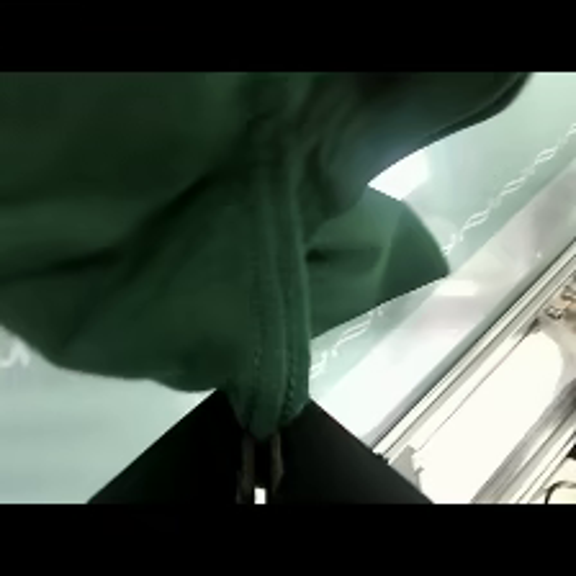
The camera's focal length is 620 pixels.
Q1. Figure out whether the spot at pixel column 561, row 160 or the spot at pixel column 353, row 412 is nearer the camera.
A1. The spot at pixel column 353, row 412, by the look of it.

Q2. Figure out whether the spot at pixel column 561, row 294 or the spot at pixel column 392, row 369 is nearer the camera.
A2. The spot at pixel column 392, row 369, by the look of it.

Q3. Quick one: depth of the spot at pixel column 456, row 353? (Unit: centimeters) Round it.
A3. Around 38 cm.

